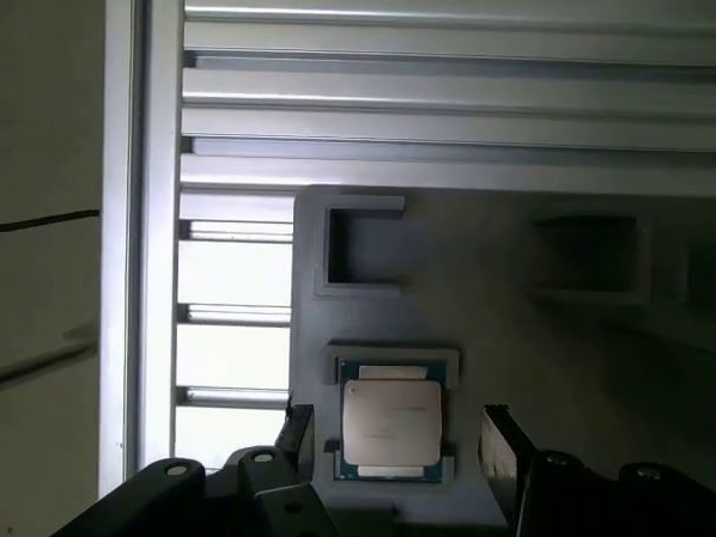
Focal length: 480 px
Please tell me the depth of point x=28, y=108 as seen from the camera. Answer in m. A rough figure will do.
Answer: approximately 1.04 meters
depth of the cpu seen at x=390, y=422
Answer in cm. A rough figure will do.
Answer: approximately 20 centimeters
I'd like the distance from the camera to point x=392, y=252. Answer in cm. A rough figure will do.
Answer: approximately 21 centimeters
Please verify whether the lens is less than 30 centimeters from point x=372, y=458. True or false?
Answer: true
